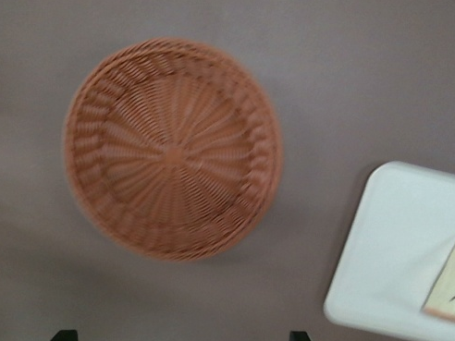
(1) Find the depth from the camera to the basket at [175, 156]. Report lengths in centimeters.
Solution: About 51.7 centimeters.
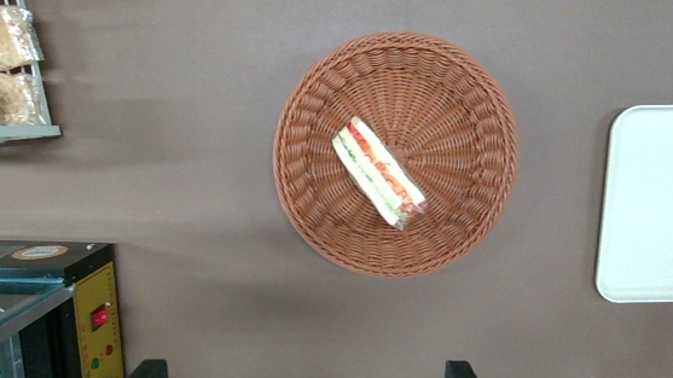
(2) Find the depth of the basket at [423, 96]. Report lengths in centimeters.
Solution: About 58.6 centimeters.
